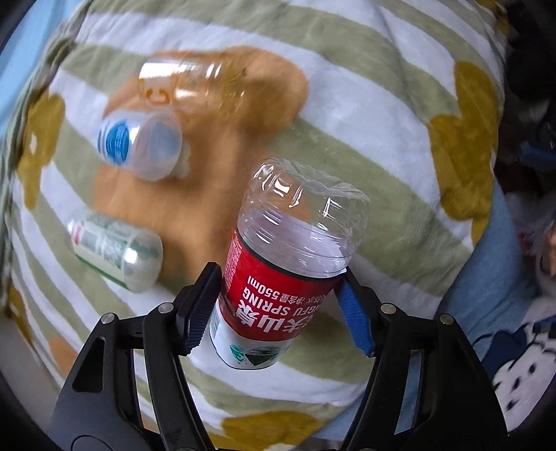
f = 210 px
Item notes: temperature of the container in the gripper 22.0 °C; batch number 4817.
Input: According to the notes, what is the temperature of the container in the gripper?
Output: 22.0 °C
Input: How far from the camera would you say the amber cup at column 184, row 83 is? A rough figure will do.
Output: 127 mm
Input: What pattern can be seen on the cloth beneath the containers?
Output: The cloth has greenish and white stripes with mustard-yellow and tan shapes on it.
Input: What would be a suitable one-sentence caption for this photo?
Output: A black gripper holds a clear-topped container over a patterned cloth with several small containers lying on it.
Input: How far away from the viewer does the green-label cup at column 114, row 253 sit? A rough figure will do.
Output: 136 mm
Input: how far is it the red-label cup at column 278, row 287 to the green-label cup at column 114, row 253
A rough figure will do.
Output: 144 mm
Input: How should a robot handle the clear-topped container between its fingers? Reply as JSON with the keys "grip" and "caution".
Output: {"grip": "hold it gently around its sides", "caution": "avoid squeezing hard, as the thin clear wall could deform"}
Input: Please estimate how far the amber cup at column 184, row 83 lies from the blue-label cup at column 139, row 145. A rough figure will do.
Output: 59 mm
